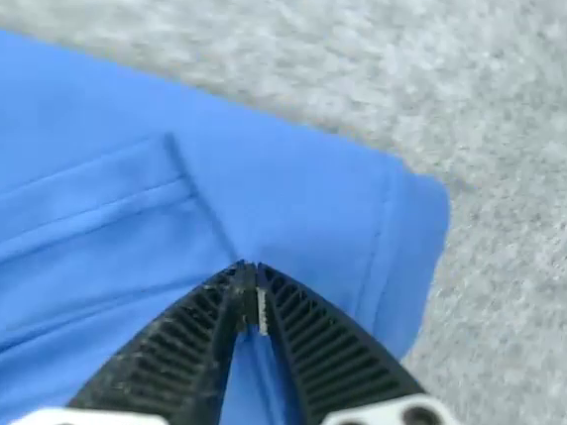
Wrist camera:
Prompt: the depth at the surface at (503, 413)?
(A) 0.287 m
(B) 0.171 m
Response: (B) 0.171 m

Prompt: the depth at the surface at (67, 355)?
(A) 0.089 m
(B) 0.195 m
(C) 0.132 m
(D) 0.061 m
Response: (C) 0.132 m

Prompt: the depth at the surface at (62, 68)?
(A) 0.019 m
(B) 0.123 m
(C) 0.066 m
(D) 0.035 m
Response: (B) 0.123 m

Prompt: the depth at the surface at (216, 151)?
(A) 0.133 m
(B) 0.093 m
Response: (A) 0.133 m

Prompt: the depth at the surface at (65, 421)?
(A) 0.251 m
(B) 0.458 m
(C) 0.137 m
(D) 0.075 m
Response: (D) 0.075 m

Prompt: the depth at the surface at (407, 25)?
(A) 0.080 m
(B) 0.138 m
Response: (B) 0.138 m

